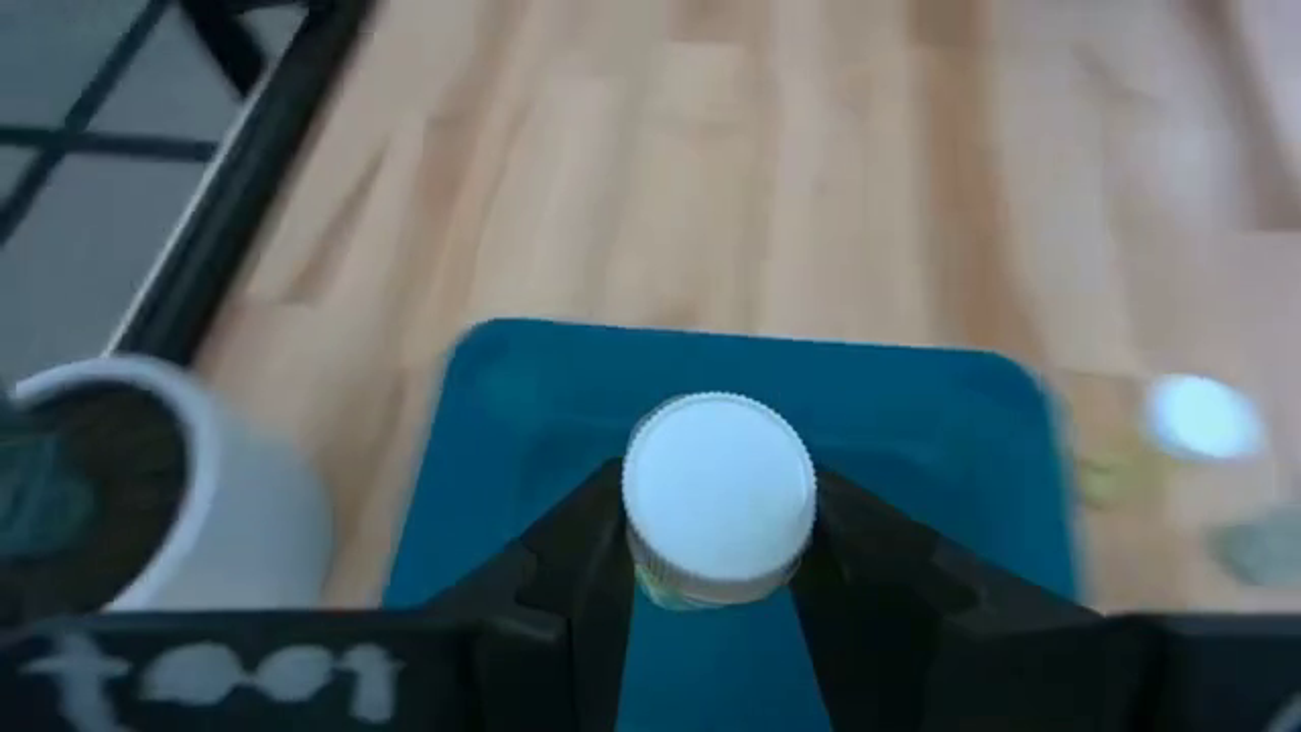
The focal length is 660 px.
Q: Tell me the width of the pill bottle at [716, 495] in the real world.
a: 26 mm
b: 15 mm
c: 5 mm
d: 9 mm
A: a: 26 mm
